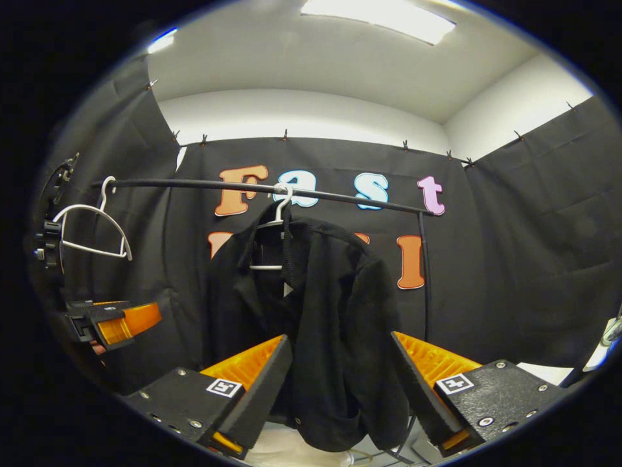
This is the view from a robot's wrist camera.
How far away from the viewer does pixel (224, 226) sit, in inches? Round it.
about 40 inches
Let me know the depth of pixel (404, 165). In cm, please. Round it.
about 116 centimeters
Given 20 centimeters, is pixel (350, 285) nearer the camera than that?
nope
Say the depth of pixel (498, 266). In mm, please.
about 865 millimeters
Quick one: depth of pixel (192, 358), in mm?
about 796 millimeters
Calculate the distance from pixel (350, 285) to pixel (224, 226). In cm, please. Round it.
about 89 centimeters
